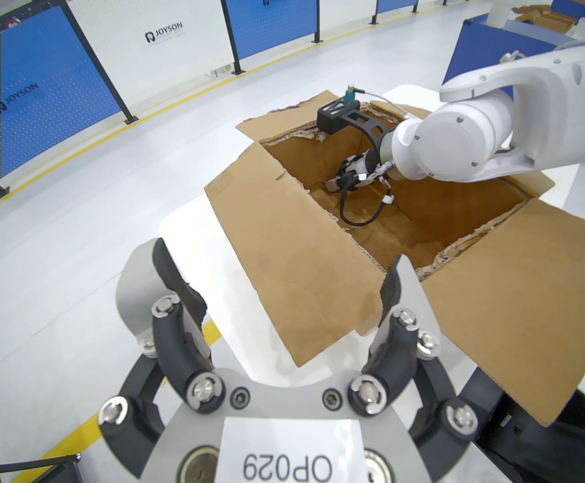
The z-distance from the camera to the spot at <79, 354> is 95.0 centimeters.
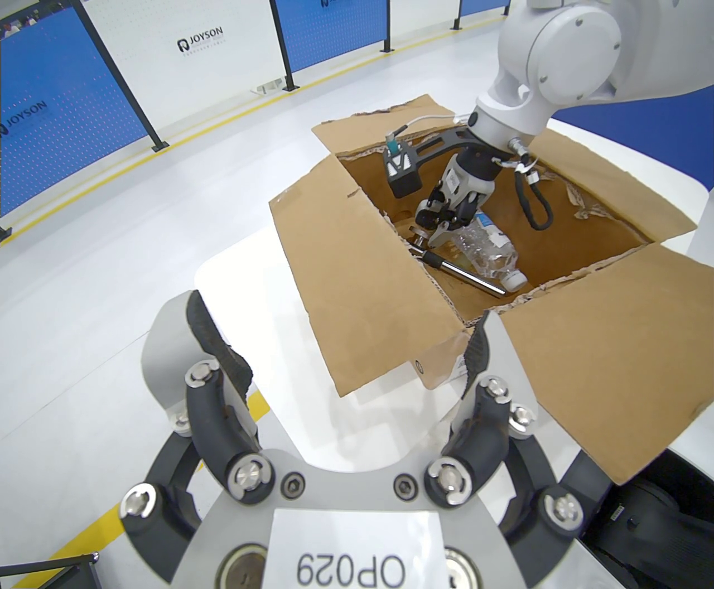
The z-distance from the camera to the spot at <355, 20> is 264.0 centimeters.
